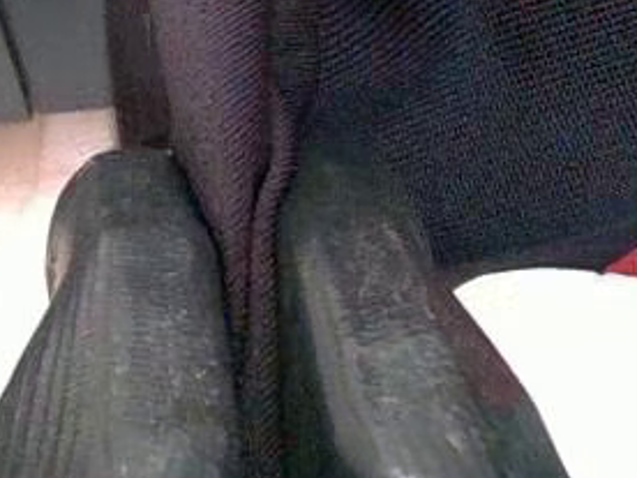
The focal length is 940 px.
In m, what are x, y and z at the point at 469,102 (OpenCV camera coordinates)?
(0.016, -0.015, 0.104)

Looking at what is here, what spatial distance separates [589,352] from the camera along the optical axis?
0.93 metres

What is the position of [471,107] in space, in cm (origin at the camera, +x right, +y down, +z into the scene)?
(1.6, -1.4, 10.4)

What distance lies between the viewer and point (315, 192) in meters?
0.07

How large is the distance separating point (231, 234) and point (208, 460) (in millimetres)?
22

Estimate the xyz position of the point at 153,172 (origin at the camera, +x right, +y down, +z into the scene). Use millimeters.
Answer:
(-14, -6, 78)

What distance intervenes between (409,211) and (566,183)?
3.8cm

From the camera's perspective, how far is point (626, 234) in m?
0.11

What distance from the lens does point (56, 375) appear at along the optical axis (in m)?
0.06

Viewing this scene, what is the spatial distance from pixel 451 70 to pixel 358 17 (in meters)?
0.01

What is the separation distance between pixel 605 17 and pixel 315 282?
0.156ft

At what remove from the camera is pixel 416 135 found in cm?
10.4

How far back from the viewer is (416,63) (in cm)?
10.1

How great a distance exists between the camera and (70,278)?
0.225ft

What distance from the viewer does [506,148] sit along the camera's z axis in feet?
0.35

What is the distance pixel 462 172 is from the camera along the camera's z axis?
10.8cm

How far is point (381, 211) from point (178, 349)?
0.069 feet
